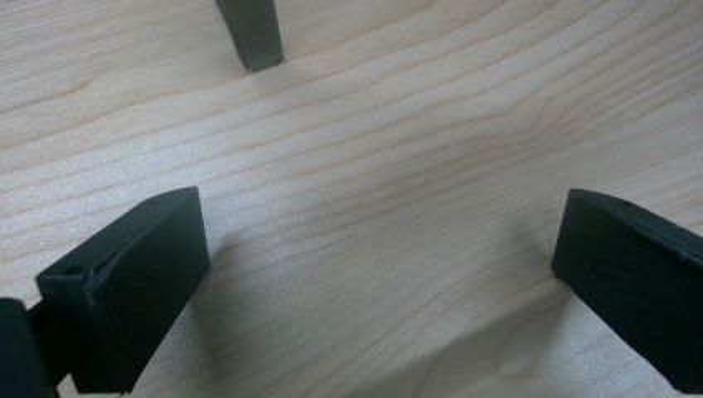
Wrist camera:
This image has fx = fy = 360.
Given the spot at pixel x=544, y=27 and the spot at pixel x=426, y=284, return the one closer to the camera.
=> the spot at pixel x=426, y=284
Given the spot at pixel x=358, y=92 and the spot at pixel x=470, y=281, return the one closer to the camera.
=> the spot at pixel x=470, y=281
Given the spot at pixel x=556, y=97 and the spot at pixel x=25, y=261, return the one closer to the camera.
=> the spot at pixel x=25, y=261
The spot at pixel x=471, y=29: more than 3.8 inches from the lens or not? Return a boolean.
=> true
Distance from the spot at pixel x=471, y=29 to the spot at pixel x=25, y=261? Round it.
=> approximately 7 inches
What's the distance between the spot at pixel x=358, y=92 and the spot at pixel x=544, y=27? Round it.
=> approximately 3 inches
